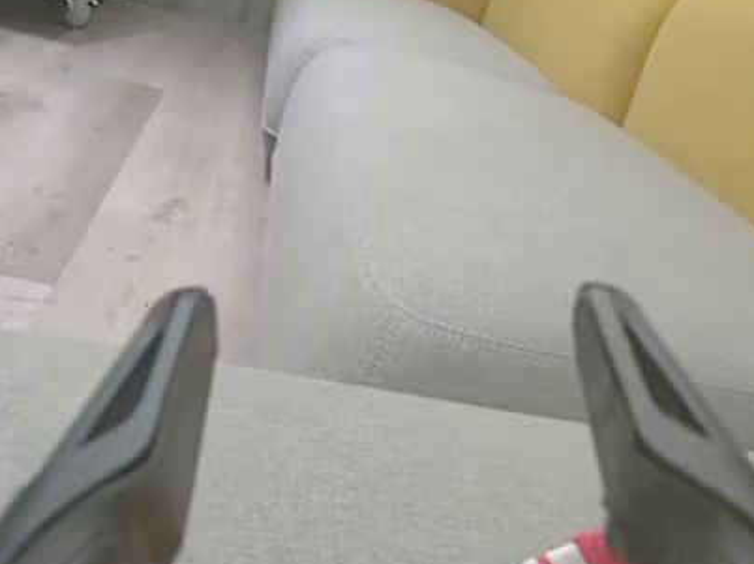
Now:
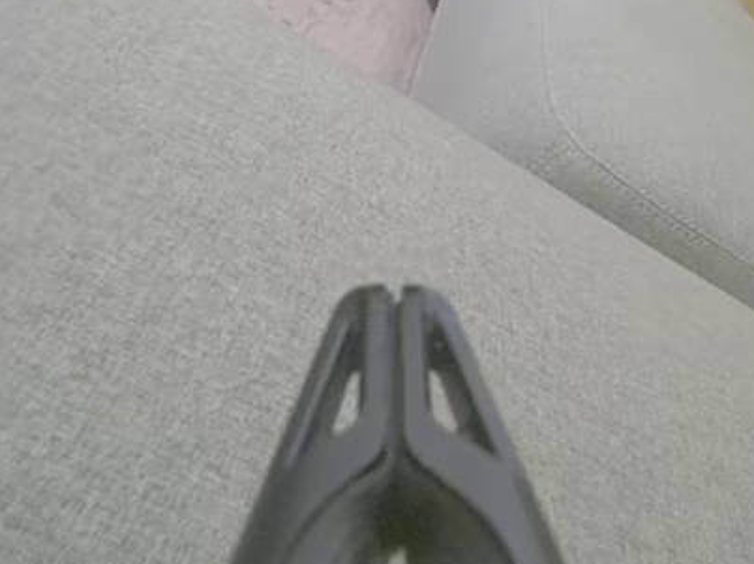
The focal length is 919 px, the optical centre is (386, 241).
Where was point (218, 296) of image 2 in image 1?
out of view
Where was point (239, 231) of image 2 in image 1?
out of view
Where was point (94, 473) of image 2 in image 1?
out of view
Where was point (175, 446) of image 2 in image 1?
out of view
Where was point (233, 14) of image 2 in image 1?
out of view
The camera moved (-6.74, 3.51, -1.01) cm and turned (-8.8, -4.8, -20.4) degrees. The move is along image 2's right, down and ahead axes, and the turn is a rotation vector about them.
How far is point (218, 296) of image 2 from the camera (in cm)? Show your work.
Same point in image 1: out of view, so can't triangulate
Depth by eye ≈ 22.5 cm
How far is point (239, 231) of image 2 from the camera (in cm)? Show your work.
Same point in image 1: out of view, so can't triangulate
Depth by eye ≈ 25.0 cm
